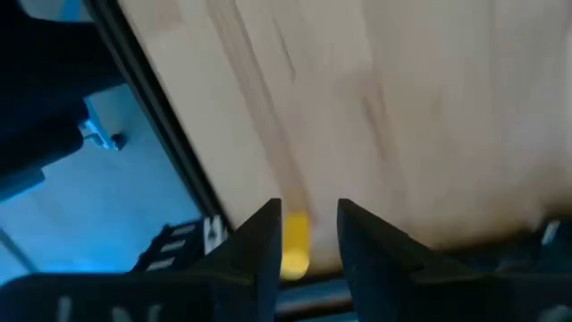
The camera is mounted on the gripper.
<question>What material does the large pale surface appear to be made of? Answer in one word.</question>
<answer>Wood</answer>
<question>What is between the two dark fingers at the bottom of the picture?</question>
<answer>It is a small yellow object that looks like a block.</answer>
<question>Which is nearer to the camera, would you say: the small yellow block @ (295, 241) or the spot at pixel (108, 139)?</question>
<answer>small yellow block @ (295, 241)</answer>
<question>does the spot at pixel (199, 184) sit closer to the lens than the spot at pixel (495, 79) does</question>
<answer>No</answer>
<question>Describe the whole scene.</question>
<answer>The view looks down on a pale wooden surface with a dark edge, and the image is rather blurry. Two dark gripper fingers reach in from the bottom, with a small yellow object seen between them. On the left, beyond the edge of the surface, there is a bluish floor and some dark shapes.</answer>
